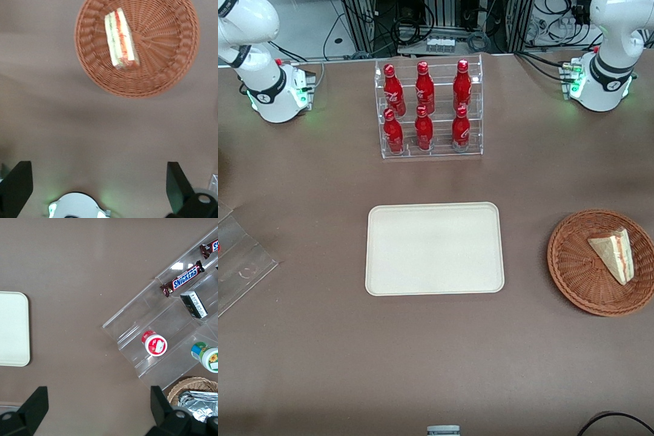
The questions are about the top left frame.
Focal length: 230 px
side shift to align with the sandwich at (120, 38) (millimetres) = right by 20
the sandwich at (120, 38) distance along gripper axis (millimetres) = 360
